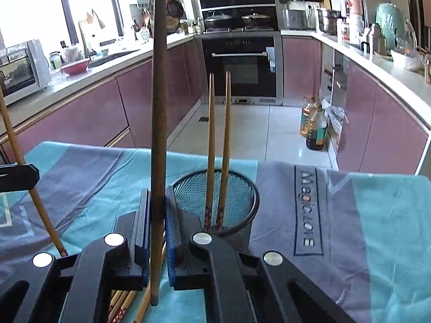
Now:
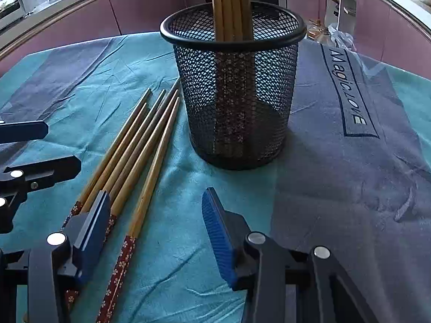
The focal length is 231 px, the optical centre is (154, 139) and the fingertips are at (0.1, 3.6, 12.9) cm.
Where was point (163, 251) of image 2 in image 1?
out of view
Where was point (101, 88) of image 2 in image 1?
[114, 204]
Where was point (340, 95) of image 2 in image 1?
[297, 221]
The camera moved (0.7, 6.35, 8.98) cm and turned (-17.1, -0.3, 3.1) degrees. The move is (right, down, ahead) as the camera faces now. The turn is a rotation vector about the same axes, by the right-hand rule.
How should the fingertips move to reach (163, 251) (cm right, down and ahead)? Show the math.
In image 1: out of view, so can't triangulate
Depth ≈ 13.2 cm
Right of the camera ≈ 0.6 cm
Down from the camera ≈ 7.0 cm
Offset = (right, down, depth) − fingertips = (0.6, 7.0, 13.2) − (0.1, 3.6, 12.9) = (0.5, 3.4, 0.3) cm
Would closing now pinch that exact spot? no
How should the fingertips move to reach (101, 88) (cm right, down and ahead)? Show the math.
In image 1: (114, 204)
Lens distortion: too large to triangulate
Depth ≈ 28.8 cm
Right of the camera ≈ -6.8 cm
Down from the camera ≈ -6.6 cm
Offset = (right, down, depth) − fingertips = (-6.8, -6.6, 28.8) − (0.1, 3.6, 12.9) = (-6.9, -10.2, 15.9) cm
Would closing now pinch that exact spot? no
